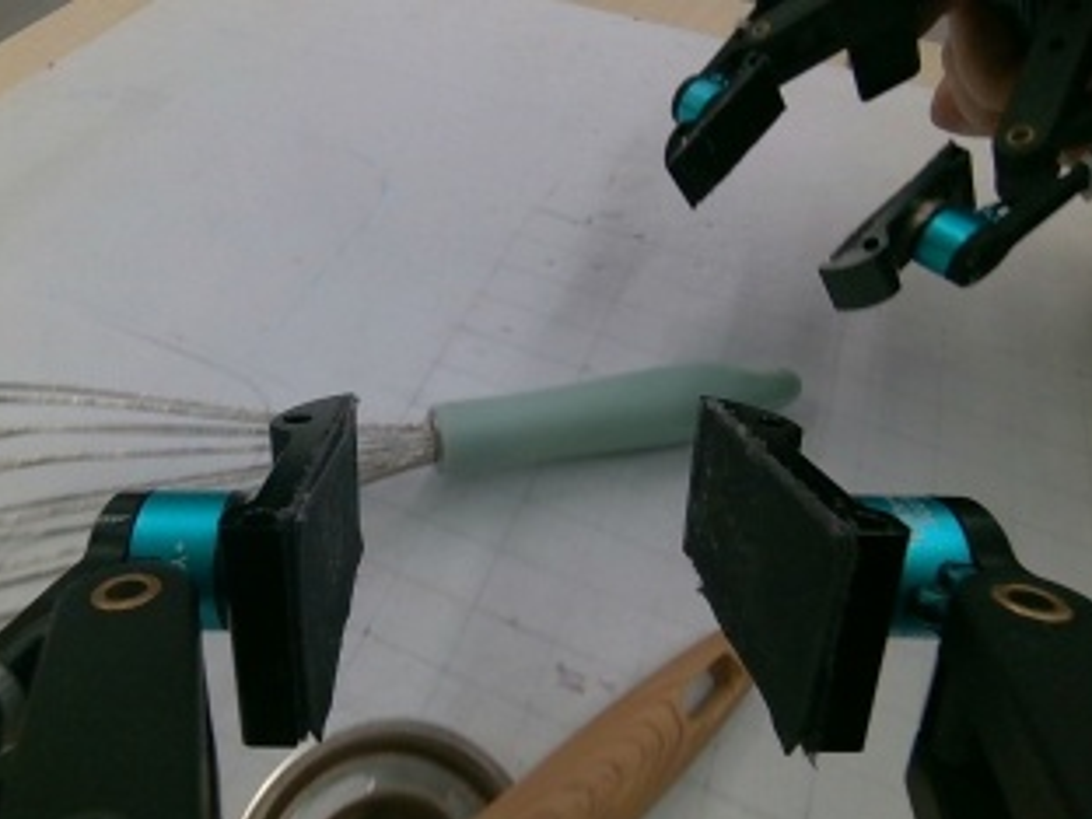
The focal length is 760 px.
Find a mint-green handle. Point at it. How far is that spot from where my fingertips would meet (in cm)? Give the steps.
Where the fingertips would meet: at (522, 461), depth ≈ 11.2 cm
Mint-green handle: at (628, 411), depth ≈ 23.2 cm
Ahead = object depth − fingertip depth = 23.2 − 11.2 = 12.0 cm
Right of the fingertips ≈ 4.4 cm
Down from the fingertips ≈ -0.8 cm
Total distance = √(ahead² + right² + down²) = √(12.0² + 4.4² + (-0.8)²) = 12.8 cm
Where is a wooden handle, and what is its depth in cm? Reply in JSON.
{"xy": [582, 796], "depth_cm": 16.2}
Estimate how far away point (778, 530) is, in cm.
8.3
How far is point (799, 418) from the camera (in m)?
0.26
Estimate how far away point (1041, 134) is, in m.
0.17
